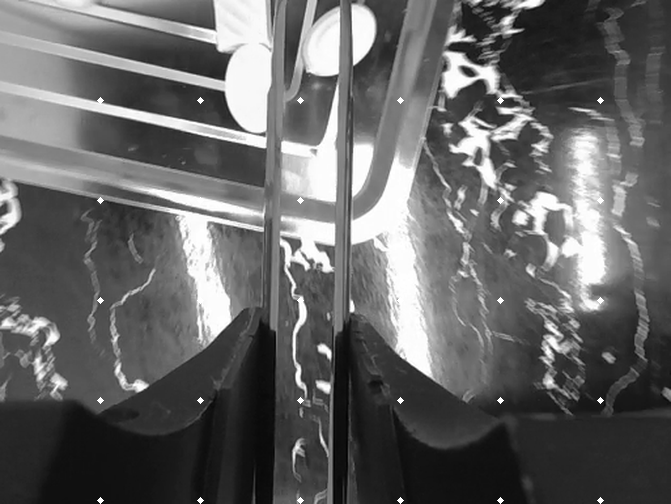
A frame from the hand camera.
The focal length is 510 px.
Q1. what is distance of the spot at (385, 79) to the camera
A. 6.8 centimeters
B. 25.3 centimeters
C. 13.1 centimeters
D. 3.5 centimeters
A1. B

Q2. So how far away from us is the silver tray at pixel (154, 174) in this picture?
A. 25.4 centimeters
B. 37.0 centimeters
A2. A

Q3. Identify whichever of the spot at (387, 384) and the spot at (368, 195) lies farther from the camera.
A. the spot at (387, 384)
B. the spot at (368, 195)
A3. B

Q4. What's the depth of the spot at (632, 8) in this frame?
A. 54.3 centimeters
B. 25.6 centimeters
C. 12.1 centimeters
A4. B

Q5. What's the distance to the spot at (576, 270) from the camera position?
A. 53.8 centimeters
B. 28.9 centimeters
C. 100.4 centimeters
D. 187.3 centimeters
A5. B

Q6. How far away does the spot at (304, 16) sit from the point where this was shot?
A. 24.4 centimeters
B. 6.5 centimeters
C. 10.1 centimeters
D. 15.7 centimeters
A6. A

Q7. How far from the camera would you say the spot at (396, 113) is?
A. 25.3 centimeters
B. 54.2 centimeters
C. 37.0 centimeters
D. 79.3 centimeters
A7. A

